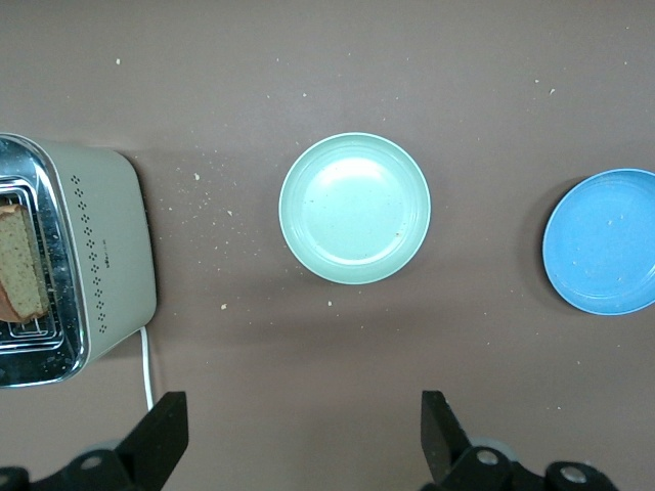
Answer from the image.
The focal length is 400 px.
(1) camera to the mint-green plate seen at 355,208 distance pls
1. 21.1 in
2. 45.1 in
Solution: 1. 21.1 in
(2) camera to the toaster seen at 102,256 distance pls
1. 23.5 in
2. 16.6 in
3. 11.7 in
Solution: 2. 16.6 in
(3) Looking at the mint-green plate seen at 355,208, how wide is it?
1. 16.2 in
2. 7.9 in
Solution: 2. 7.9 in
